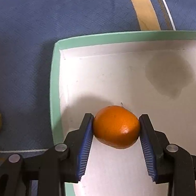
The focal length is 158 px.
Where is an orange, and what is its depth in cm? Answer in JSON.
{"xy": [116, 126], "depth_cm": 10.1}
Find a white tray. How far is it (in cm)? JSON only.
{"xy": [163, 35], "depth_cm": 14.8}
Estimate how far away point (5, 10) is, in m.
0.160
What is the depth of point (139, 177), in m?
0.119
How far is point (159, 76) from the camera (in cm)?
15.7
